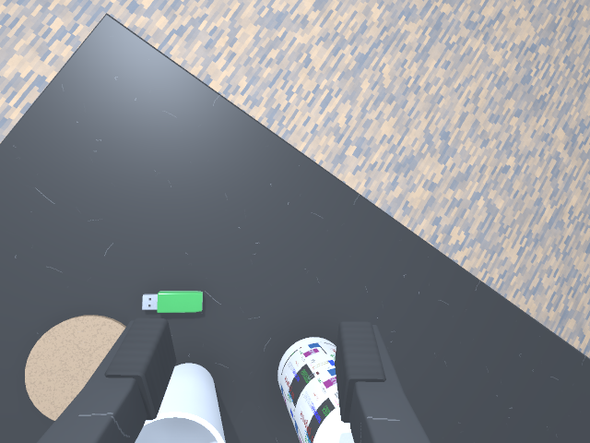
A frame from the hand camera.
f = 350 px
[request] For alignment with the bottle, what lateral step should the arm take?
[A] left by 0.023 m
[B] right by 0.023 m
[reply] B
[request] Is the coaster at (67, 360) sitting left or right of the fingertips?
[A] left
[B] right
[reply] A
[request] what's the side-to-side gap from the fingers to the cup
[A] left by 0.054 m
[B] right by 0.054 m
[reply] A
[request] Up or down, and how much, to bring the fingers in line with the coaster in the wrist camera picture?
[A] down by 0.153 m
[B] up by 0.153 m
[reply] A
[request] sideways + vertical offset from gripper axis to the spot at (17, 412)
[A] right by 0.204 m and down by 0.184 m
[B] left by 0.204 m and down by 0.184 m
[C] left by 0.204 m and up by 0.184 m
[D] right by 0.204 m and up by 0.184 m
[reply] B
